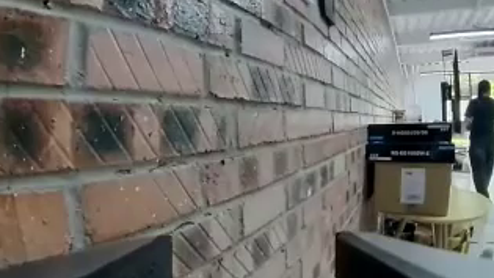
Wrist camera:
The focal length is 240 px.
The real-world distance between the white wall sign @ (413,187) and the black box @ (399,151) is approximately 16.2 cm.
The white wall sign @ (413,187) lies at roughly 84.3 cm from the camera.
